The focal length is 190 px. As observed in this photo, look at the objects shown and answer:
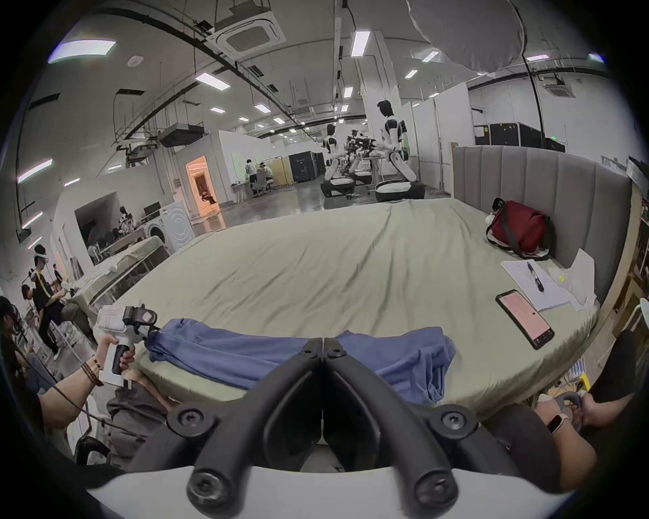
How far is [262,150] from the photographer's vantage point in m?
7.25

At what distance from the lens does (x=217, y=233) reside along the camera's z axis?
4.180 ft

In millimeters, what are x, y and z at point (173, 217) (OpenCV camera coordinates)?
(-2293, -639, 2283)

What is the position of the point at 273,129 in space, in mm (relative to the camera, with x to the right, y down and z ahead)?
(-2242, -5673, 6921)

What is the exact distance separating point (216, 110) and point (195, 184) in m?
3.32

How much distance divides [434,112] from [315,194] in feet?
11.07

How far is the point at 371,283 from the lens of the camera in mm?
467

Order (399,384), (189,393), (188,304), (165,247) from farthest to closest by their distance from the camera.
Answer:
(165,247)
(188,304)
(189,393)
(399,384)

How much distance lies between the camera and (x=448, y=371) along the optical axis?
22.7 centimetres

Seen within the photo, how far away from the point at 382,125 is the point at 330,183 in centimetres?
176.4

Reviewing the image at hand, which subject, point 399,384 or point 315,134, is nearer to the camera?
point 399,384

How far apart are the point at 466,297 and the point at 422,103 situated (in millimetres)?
4038

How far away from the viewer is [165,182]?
17.848ft

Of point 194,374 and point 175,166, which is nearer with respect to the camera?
point 194,374

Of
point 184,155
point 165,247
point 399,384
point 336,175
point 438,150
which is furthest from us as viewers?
point 184,155

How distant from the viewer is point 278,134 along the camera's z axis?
696.8 cm

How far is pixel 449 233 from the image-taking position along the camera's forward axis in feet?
2.04

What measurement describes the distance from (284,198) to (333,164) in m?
2.10

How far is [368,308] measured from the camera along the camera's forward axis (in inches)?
15.45

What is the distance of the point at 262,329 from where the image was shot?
0.38 metres

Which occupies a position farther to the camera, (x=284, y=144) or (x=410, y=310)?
(x=284, y=144)

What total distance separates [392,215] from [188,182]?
8.40m

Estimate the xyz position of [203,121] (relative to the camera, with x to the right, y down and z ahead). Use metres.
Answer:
(-4.865, -5.556, 5.317)
